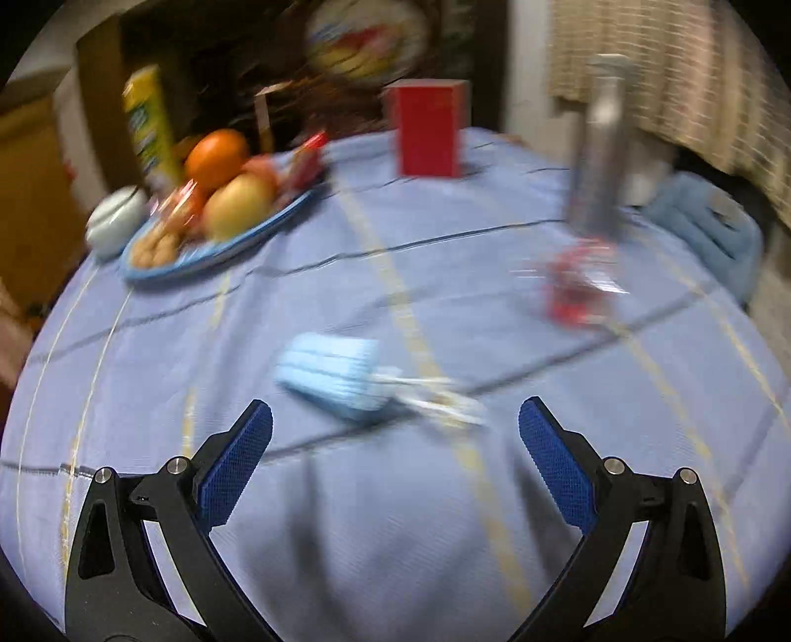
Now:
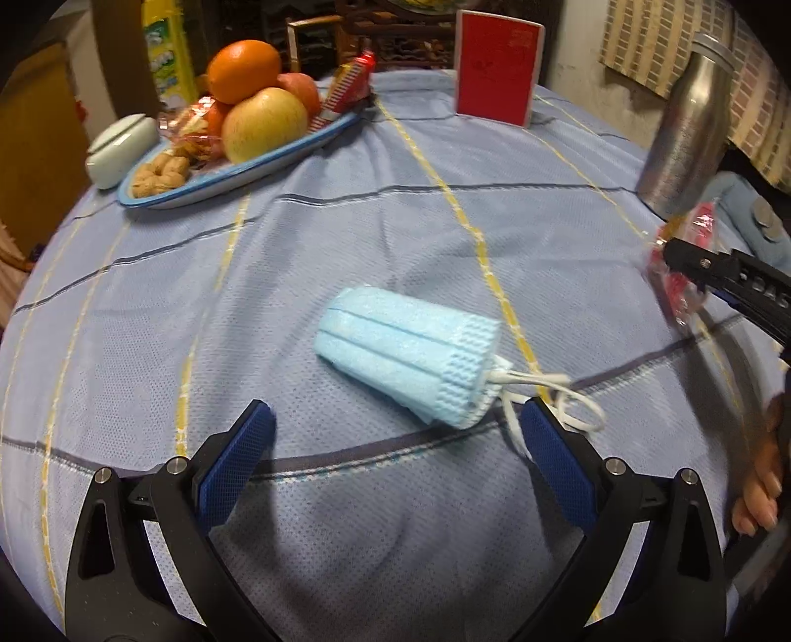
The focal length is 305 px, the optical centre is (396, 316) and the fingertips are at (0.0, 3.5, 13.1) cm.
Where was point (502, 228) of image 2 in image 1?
[421, 278]
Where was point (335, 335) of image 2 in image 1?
[288, 365]
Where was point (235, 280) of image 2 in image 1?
[222, 336]
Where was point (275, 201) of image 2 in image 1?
[249, 273]
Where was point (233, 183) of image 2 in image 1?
[216, 260]
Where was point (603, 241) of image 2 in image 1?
[509, 275]
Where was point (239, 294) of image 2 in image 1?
[225, 345]
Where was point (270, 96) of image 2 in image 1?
[241, 183]
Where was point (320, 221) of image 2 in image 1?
[283, 288]
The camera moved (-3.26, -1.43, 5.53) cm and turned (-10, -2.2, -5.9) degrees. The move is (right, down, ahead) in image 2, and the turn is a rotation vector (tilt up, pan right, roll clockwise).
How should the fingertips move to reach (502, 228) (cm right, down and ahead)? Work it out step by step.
Same point in image 1: (421, 278)
Lens distortion: too large to triangulate
Depth by eye ≈ 18.0 cm
Right of the camera ≈ 6.7 cm
Down from the camera ≈ -5.6 cm
From the fingertips = (right, down, depth) − fingertips = (6.7, -5.6, 18.0) − (0.0, 3.5, 13.1) = (6.7, -9.1, 4.9) cm
Between the fingers? no
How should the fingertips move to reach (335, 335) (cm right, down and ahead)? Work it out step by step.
Same point in image 1: (288, 365)
Lens distortion: too large to triangulate
Depth by eye ≈ 11.6 cm
Right of the camera = (x − centre x) × depth ÷ focal length = (335 − 396) × 11.6 ÷ 305 = -2.3 cm
Down from the camera = (y − centre y) × depth ÷ focal length = (335 − 316) × 11.6 ÷ 305 = 0.7 cm
From the fingertips = (right, down, depth) − fingertips = (-2.3, 0.7, 11.6) − (0.0, 3.5, 13.1) = (-2.3, -2.8, -1.5) cm
Between the fingers? no
